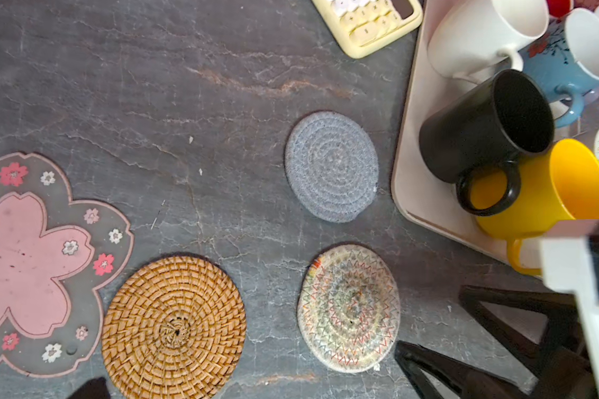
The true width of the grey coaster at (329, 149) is 0.106 meters.
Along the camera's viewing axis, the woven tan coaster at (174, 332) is 0.280 meters out.
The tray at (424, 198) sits 0.396 meters from the camera.
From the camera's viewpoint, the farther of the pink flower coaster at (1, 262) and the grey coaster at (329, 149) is the grey coaster.
